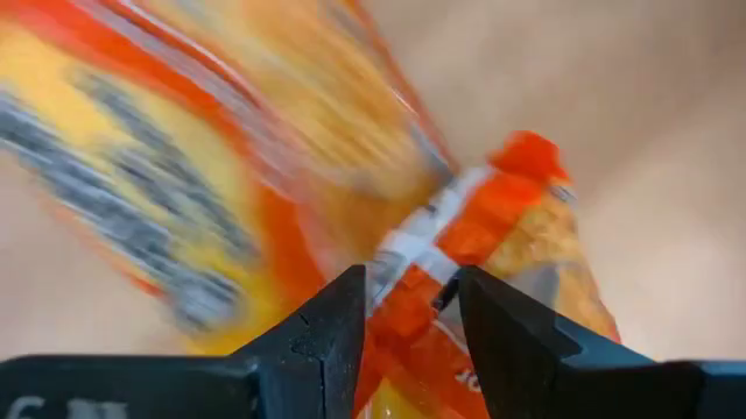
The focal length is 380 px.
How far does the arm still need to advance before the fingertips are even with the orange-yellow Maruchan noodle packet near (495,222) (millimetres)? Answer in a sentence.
The along-axis distance from the fingertips to the orange-yellow Maruchan noodle packet near (495,222) works out to 8 millimetres.
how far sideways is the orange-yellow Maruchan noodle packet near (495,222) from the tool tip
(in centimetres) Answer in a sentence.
For the fingers to line up with the orange-yellow Maruchan noodle packet near (495,222), the hand should shift 2.5 centimetres right.
